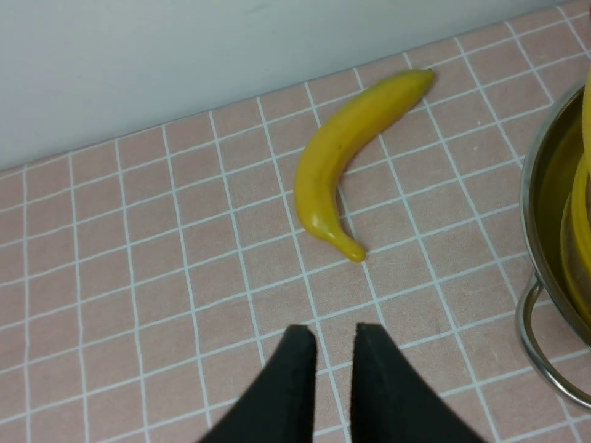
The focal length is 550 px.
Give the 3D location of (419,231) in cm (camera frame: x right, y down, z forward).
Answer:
(9.6, 0.8, 42.8)

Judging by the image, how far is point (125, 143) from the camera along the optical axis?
0.54 metres

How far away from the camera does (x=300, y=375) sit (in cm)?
9.2

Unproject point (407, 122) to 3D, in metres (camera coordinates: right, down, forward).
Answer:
(0.096, -0.085, 0.474)

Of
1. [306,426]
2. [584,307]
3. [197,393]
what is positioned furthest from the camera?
[197,393]

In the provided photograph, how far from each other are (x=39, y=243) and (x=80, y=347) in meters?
0.11

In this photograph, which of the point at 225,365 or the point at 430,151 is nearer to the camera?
the point at 225,365

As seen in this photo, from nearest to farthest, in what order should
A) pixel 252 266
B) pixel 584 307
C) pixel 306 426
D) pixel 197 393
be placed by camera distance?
1. pixel 306 426
2. pixel 584 307
3. pixel 197 393
4. pixel 252 266

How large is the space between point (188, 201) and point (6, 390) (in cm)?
20.7

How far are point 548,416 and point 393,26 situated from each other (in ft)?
1.11

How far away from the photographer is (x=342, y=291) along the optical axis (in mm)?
421

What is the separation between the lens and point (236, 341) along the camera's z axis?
424 millimetres

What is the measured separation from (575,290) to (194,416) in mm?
272

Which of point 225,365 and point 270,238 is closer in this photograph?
point 225,365

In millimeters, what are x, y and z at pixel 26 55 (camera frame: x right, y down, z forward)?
(-214, -132, 457)

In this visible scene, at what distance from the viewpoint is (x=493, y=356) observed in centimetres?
37.6

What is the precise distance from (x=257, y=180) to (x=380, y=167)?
10.7cm

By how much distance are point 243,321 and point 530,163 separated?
236mm

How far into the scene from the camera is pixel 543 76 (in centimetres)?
46.2

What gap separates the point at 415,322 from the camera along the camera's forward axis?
399mm

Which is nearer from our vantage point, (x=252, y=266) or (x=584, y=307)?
(x=584, y=307)

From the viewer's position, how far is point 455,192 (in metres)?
0.43

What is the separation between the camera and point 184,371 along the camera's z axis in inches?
16.68
